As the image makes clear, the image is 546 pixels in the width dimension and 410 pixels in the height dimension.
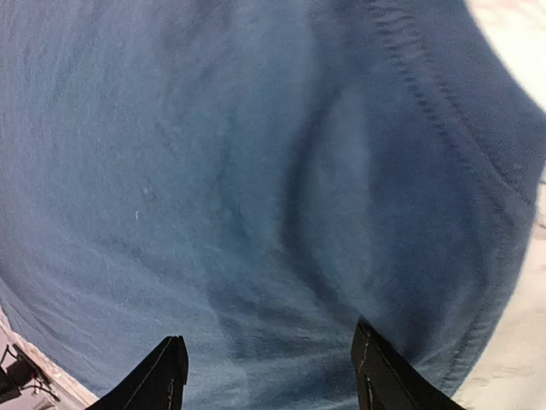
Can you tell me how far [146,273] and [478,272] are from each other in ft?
0.434

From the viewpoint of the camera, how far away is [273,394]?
12.3 cm

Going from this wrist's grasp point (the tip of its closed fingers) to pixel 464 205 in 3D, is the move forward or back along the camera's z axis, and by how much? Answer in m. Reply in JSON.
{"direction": "back", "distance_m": 0.026}

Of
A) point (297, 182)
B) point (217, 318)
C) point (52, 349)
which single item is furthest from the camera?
point (52, 349)

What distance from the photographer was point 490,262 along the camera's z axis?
0.069 metres

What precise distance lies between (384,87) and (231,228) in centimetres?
6.5

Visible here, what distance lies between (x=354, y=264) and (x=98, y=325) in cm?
18.3

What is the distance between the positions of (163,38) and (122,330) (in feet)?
0.540

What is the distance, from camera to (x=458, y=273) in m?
0.073

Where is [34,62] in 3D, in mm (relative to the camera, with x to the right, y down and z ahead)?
(-138, -83, 123)

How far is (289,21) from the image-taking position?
2.83 inches

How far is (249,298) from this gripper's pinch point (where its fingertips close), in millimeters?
22

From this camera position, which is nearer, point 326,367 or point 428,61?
point 428,61

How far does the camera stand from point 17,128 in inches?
5.85

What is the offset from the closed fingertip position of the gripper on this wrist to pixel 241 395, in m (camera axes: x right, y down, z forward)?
(-0.014, 0.050, 0.039)

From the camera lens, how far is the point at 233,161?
9.0cm

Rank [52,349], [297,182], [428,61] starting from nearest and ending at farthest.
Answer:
[428,61] → [297,182] → [52,349]

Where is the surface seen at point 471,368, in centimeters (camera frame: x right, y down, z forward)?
(7.9, 6.3, 8.1)

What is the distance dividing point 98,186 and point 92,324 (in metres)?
0.121

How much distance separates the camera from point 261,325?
0.355 feet

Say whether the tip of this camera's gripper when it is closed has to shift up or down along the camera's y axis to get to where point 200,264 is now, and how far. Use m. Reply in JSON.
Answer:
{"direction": "up", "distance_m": 0.028}

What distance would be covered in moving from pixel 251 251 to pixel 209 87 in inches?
2.19

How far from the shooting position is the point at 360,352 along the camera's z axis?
0.291 feet

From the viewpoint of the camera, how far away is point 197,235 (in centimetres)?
10.6

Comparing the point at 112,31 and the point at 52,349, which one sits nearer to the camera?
the point at 112,31

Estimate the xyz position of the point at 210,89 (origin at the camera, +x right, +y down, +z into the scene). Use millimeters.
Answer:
(-18, -36, 87)
